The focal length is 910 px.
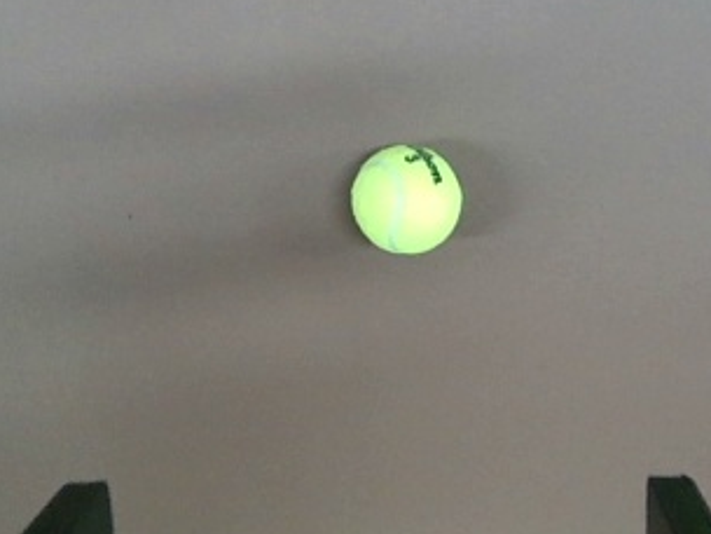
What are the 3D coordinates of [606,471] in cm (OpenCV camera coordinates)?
(18.3, 14.8, 66.3)

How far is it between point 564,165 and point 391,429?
22.7cm

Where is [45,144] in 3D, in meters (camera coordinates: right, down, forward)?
(-0.203, -0.082, 0.610)

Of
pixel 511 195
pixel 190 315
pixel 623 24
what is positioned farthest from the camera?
pixel 190 315

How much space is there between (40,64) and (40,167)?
69 millimetres

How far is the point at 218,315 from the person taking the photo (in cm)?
64.4

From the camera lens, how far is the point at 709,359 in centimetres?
62.5

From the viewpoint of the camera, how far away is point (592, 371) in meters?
0.635

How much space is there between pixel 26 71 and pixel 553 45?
0.339 m

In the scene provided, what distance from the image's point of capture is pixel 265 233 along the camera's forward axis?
0.620 m

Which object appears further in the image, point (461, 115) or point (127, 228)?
point (127, 228)

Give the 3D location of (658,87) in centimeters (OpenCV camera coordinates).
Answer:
(19.5, -11.5, 56.1)

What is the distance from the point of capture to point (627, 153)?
57.8cm

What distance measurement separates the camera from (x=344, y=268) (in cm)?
62.4

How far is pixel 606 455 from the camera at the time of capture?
0.658m

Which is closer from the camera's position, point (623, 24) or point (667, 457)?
point (623, 24)

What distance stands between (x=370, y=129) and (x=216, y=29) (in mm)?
117

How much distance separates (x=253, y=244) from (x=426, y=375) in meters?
0.152

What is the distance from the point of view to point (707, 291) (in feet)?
1.993

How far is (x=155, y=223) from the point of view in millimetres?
624

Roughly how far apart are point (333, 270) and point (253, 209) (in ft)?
0.222

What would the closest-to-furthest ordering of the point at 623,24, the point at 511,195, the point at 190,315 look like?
the point at 623,24 → the point at 511,195 → the point at 190,315

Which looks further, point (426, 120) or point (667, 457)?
point (667, 457)
